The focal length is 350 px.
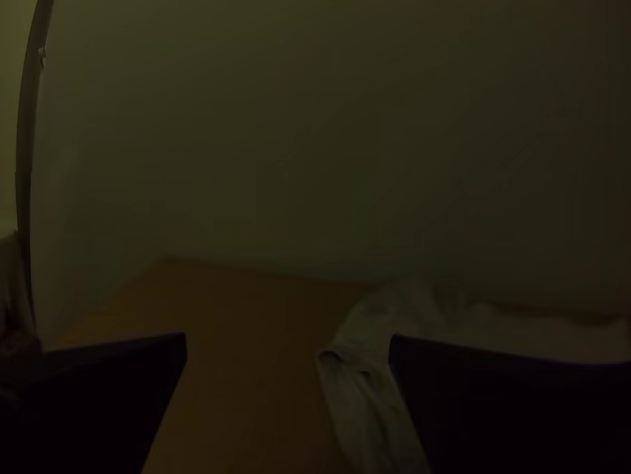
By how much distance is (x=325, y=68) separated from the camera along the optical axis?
0.51 metres

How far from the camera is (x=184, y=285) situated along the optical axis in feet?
1.48

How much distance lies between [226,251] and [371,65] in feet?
1.31

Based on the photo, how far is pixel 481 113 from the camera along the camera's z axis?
0.53 m

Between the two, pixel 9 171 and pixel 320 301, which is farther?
pixel 9 171

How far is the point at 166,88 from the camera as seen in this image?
1.679 ft

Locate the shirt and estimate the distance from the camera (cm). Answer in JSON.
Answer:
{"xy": [368, 399], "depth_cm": 27.4}

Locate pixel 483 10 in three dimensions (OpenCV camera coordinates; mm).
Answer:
(313, -412, 471)

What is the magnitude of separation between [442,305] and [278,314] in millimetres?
264

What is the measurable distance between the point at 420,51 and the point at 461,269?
390 millimetres

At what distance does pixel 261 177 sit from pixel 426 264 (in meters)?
0.32

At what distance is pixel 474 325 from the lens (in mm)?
456

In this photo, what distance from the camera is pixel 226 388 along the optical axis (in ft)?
0.87

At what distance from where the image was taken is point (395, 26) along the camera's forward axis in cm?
48.8

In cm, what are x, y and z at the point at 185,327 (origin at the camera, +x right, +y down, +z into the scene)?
(-14.0, 9.8, 34.7)

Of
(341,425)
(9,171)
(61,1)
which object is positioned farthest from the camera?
(9,171)

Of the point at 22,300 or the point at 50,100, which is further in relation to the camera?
the point at 22,300

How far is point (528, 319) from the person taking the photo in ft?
1.63
